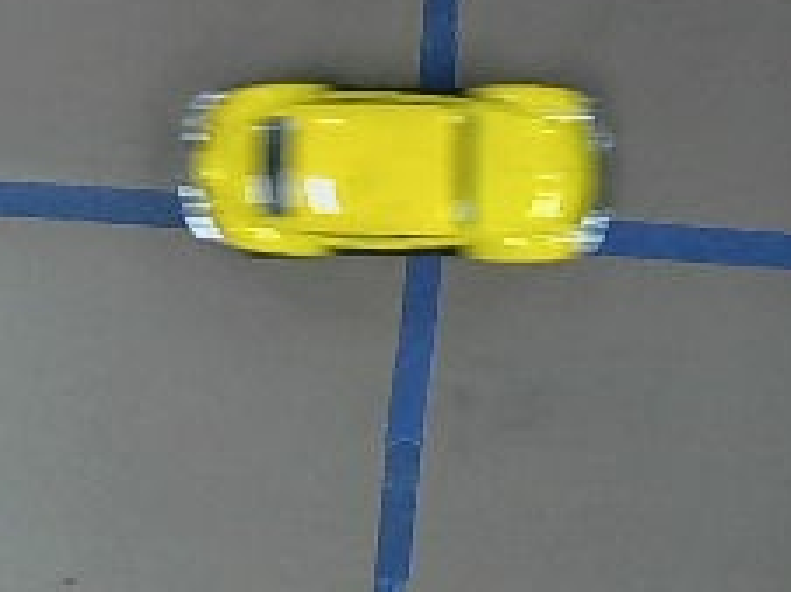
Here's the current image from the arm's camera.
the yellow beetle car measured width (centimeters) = 4.3
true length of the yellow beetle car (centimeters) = 11.2
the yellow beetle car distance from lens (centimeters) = 43.6
